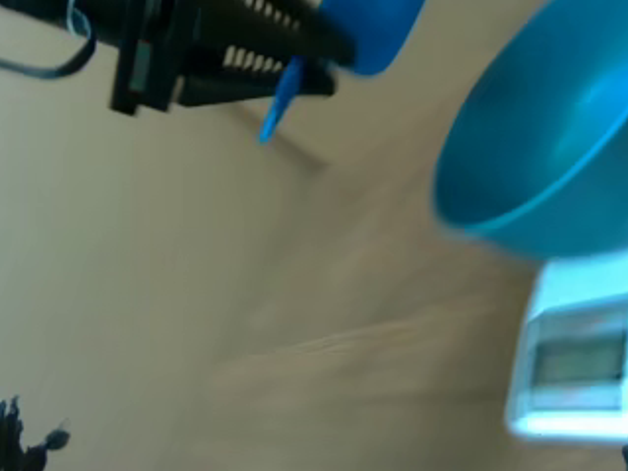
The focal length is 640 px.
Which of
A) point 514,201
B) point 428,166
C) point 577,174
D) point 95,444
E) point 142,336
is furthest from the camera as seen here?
point 142,336

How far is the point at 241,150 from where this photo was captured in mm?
1107

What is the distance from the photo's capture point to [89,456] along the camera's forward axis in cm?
89.6

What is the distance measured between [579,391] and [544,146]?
5.96 inches

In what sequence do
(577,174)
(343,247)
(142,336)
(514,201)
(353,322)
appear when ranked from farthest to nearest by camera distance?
1. (142,336)
2. (343,247)
3. (353,322)
4. (514,201)
5. (577,174)

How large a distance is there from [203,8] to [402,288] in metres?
0.361

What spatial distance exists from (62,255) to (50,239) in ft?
0.091

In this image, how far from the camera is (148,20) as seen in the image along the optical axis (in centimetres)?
26.5

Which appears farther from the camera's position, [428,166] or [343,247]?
[343,247]

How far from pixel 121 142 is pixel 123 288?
0.226 meters

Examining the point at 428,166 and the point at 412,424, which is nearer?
the point at 412,424

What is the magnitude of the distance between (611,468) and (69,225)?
82.2cm

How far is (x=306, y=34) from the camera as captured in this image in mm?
293

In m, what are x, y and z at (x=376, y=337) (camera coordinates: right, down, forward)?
(0.055, 0.088, 0.559)

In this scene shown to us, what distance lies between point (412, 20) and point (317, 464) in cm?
36.6

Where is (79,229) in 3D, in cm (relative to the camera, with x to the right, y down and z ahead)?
(-34.0, -1.0, 94.1)

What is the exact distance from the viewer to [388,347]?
1.741 ft

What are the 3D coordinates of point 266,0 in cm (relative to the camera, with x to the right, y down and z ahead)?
(-2.2, -11.1, 29.6)

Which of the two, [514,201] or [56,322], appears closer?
[514,201]

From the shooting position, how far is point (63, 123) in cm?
96.2

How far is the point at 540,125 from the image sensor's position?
1.258 ft

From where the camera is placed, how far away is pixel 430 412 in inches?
16.89

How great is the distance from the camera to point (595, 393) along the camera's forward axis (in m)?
0.291
